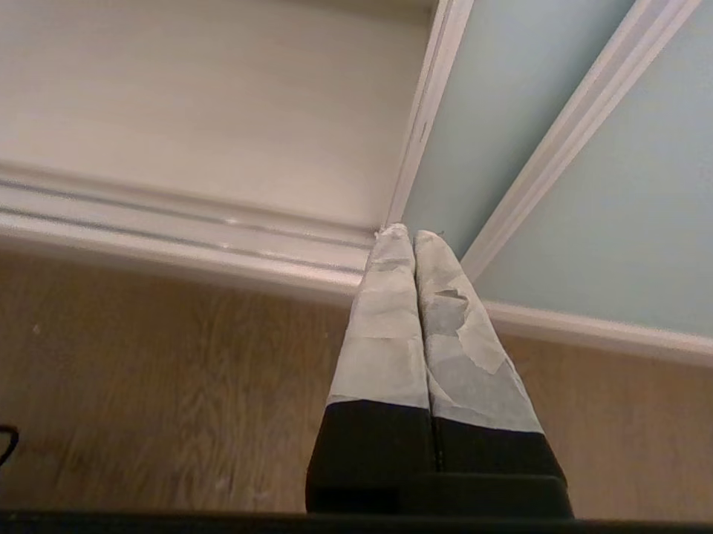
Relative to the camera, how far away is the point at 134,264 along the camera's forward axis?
70.6 cm

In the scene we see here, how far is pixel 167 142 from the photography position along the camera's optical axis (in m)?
0.71

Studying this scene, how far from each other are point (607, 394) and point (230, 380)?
0.60 metres

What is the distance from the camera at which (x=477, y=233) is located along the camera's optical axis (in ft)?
1.90

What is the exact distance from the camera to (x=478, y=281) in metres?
0.66

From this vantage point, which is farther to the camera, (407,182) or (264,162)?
(264,162)

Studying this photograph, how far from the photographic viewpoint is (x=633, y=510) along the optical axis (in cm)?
68.2

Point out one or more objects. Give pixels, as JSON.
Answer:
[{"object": "sliding wardrobe door", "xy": [668, 193]}]

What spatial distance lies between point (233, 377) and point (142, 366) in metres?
0.12

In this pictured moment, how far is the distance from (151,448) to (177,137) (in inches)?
17.30

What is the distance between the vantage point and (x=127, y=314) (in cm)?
67.9

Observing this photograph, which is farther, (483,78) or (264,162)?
(264,162)

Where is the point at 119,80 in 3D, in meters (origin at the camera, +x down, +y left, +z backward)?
(-0.289, 0.365, -0.738)

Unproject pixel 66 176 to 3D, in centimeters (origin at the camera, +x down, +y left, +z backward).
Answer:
(-12.8, 41.0, -67.7)

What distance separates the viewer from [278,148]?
724 mm

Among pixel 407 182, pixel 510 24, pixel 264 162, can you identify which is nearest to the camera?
pixel 510 24

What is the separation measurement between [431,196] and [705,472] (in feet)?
2.15

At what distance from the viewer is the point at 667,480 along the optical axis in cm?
72.3
